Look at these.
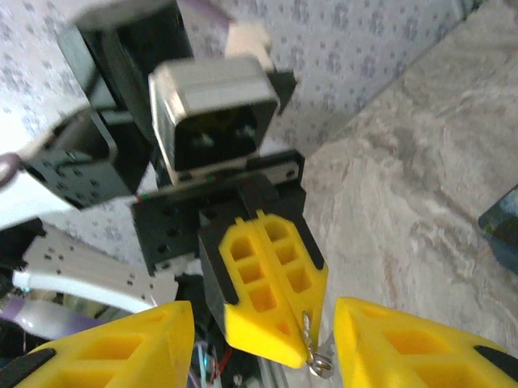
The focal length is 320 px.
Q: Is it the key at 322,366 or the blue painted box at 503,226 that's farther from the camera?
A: The blue painted box.
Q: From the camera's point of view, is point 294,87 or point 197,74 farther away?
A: Point 294,87.
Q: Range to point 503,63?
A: 50.8 cm.
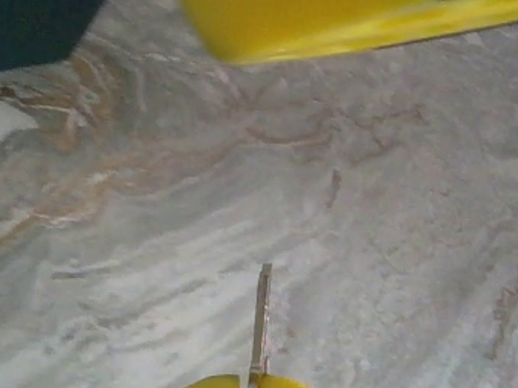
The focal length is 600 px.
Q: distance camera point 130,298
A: 19.2 cm.
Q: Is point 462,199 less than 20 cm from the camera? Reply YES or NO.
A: NO.
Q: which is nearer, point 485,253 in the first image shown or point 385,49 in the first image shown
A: Point 485,253 in the first image shown.
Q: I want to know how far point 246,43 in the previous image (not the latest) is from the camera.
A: 13.2 cm.
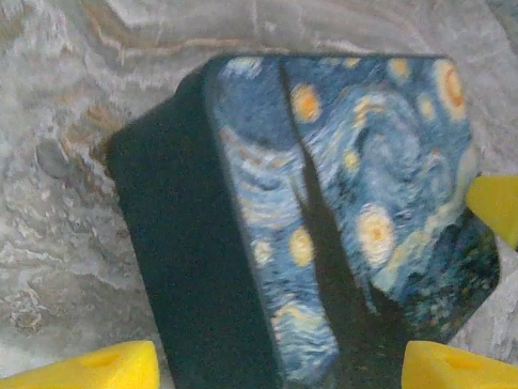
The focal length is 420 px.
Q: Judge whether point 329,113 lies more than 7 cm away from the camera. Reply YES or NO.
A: YES.
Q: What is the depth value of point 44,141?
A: 15.6 cm.
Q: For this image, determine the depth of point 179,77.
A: 19.9 cm.
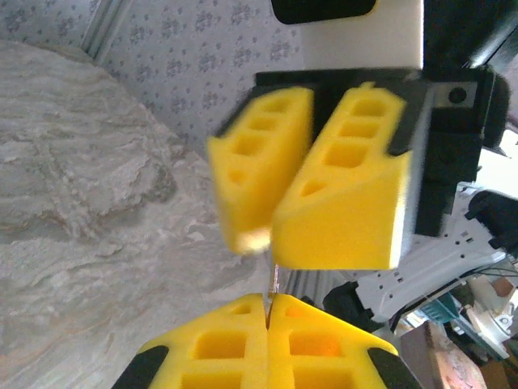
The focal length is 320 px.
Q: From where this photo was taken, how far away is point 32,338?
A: 30.7 cm.
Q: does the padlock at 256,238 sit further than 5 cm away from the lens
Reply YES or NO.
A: YES.
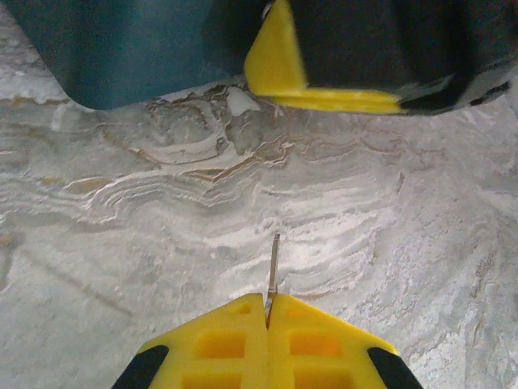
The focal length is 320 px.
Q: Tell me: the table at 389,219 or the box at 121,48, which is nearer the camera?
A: The box.
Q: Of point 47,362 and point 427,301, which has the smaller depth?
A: Point 47,362.
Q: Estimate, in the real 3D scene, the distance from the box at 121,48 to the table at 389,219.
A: 19.7 cm.
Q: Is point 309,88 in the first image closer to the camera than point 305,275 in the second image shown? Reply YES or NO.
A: NO.
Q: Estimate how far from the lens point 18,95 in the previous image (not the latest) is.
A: 50.7 cm.
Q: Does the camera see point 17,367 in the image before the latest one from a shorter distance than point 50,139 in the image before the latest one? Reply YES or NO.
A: YES.
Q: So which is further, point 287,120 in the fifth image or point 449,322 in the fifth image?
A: Point 449,322 in the fifth image.
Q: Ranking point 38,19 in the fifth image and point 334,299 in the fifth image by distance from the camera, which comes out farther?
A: Point 334,299 in the fifth image.
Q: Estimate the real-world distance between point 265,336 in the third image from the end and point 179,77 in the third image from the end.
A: 13.1 cm.
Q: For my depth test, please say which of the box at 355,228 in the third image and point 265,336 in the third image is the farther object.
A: The box at 355,228 in the third image.
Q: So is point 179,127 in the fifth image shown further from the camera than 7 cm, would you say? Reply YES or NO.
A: YES.
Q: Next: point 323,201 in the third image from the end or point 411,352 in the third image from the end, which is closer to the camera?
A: Point 411,352 in the third image from the end.
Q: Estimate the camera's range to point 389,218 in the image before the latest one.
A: 7.8 cm.
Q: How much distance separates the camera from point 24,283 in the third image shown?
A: 14.5 cm.
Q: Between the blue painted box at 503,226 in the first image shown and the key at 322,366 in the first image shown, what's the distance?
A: 27.5 cm.
